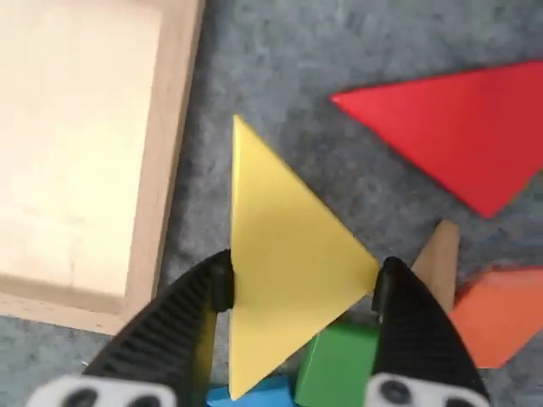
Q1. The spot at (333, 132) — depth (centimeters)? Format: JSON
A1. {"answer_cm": 13.1}

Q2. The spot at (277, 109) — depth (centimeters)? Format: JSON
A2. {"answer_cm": 12.9}

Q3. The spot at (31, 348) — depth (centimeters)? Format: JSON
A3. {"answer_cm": 15.9}

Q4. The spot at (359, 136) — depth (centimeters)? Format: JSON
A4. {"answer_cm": 13.1}

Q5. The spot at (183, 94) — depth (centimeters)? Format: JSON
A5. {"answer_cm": 12.2}

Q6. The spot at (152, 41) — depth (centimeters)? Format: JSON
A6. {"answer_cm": 12.0}

